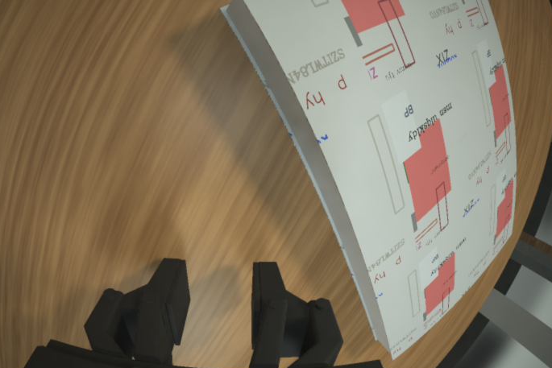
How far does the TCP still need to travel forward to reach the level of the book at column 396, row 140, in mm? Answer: Still 7 millimeters.
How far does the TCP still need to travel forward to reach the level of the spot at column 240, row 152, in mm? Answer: Still 16 millimeters.
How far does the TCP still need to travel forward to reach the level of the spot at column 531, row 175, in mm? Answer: Still 104 millimeters.
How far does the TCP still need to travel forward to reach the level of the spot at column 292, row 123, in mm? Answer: Still 16 millimeters.
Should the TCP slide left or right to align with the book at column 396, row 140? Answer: Pretty sure it's right.
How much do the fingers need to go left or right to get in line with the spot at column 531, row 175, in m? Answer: 0.352 meters to the right, approximately.
